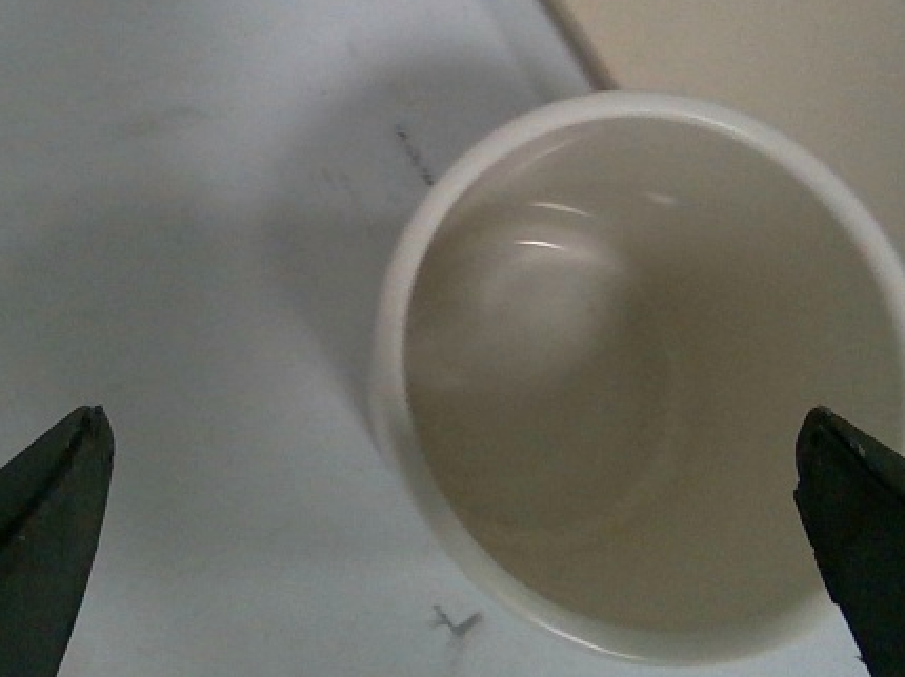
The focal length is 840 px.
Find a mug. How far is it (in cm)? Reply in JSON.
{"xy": [630, 289], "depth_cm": 22.6}
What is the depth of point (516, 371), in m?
0.22
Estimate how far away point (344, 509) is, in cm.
21.3
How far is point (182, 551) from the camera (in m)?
0.21
